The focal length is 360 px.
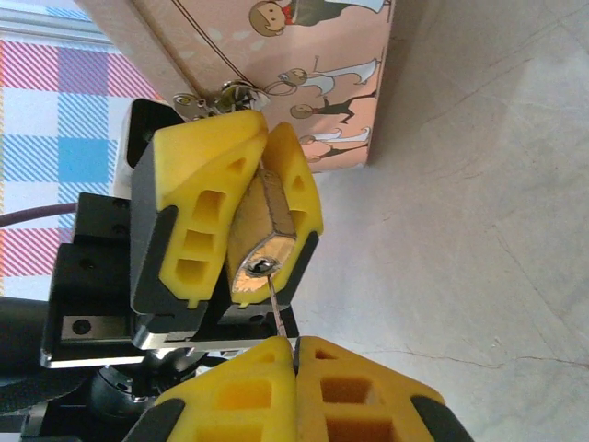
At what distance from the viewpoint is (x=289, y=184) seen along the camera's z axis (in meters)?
0.115

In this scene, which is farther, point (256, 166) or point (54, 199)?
point (54, 199)

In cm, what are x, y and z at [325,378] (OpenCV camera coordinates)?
(0.7, 3.1, 7.1)

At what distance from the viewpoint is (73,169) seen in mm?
691

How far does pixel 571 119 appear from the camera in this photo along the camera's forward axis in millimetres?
122

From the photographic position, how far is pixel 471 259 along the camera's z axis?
163 millimetres

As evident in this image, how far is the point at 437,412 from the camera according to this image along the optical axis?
2.30 inches

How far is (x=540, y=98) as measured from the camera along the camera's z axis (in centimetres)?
13.1

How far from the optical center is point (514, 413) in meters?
0.144

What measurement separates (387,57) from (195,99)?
0.140 meters

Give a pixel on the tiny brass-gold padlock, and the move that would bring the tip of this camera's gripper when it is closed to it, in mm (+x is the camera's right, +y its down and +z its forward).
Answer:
(259,259), offset (-10, -24, 11)

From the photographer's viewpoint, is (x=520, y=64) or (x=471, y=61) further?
(x=471, y=61)

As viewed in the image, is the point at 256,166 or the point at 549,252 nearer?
the point at 256,166

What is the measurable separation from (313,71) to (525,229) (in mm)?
101

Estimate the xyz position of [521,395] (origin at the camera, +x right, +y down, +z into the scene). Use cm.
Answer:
(9.1, 6.8, 14.1)

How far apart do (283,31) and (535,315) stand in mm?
135

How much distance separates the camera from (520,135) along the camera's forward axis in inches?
5.49

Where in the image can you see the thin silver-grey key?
(276, 312)

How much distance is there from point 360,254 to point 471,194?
109 millimetres
